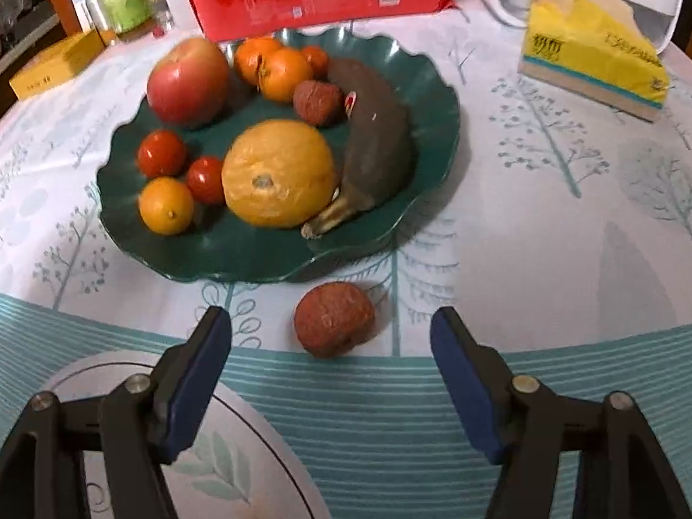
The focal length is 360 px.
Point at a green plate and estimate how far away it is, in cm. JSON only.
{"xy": [223, 248], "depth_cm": 17.7}
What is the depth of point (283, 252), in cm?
16.6
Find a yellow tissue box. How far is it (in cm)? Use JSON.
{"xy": [71, 56], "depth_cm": 40.2}
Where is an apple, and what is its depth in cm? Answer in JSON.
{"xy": [188, 85], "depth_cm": 21.8}
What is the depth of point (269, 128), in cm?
16.0
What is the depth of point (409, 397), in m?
0.129
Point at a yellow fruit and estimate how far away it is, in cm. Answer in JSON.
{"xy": [278, 169], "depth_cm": 15.1}
